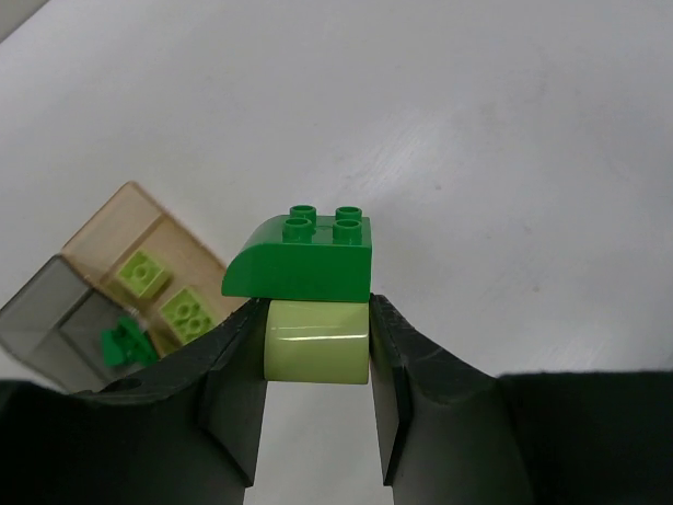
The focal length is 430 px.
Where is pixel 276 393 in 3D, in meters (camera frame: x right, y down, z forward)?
(-0.051, 0.121, 0.364)

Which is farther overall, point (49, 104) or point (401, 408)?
point (49, 104)

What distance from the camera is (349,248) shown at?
0.129m

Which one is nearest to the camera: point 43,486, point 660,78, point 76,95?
point 43,486

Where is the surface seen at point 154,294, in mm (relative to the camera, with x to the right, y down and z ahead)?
(-163, 37, 382)

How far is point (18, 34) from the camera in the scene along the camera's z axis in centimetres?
46.1

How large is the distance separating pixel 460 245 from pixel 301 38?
263 mm

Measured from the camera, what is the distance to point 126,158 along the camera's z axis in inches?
16.57

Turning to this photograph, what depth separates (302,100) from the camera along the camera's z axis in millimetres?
421

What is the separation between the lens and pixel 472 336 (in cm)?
36.3

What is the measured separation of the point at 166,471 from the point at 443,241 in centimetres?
34.4

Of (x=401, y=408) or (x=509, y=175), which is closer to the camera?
(x=401, y=408)

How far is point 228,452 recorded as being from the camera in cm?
8.9

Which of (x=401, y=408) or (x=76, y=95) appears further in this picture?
(x=76, y=95)

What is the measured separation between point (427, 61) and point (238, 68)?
0.622 ft

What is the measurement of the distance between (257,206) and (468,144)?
0.674ft

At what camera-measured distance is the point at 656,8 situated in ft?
1.367

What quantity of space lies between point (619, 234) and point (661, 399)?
0.407m

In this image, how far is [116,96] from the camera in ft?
1.431

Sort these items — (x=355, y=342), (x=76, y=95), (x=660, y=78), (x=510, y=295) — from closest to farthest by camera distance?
(x=355, y=342), (x=510, y=295), (x=660, y=78), (x=76, y=95)

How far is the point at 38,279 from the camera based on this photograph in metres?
0.334

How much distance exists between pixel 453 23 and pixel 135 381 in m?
0.459

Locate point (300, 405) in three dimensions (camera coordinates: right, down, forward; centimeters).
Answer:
(-3.0, 13.0, 36.1)
